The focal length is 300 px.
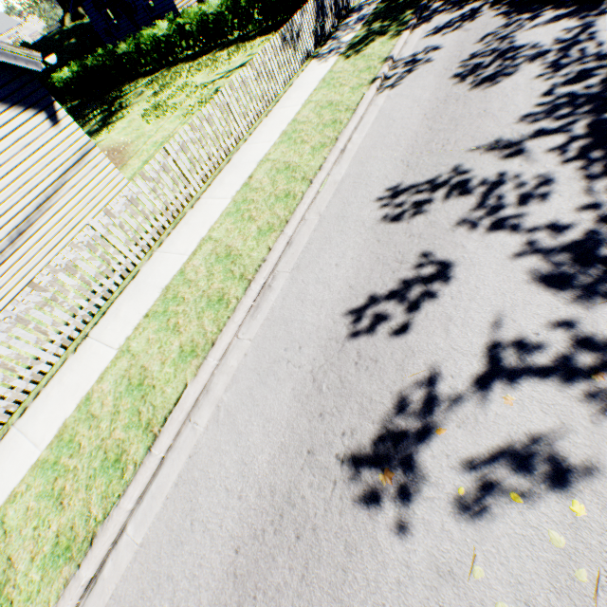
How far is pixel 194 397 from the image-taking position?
430cm

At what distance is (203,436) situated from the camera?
13.0 feet

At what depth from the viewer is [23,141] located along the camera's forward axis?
7.11 meters

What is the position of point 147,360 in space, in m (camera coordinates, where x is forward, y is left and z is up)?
(4.96, 2.55, -0.94)

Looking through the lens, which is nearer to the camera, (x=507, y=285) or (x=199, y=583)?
(x=199, y=583)

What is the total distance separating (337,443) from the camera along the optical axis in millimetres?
3352

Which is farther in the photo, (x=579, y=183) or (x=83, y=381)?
(x=83, y=381)

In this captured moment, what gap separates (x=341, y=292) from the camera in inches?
178

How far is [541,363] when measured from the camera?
311 cm

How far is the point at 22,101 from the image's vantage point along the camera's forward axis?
22.9ft

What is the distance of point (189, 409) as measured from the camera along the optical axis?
424 centimetres

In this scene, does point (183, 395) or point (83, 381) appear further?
point (83, 381)

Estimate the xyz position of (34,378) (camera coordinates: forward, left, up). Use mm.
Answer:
(5617, 4976, -1396)

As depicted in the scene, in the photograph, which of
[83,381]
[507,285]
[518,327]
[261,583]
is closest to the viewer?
[261,583]

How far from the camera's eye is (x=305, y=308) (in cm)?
459

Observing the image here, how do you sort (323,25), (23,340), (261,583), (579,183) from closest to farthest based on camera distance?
(261,583) → (579,183) → (23,340) → (323,25)

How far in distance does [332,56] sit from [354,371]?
11098 millimetres

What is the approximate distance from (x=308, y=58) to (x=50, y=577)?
48.3 ft

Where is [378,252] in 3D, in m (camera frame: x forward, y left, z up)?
(4.71, -1.17, 0.79)

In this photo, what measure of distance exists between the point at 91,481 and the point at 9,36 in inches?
4315

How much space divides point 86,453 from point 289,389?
3.11 meters

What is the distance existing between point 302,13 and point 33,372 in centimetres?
1299

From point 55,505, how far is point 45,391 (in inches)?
87.3
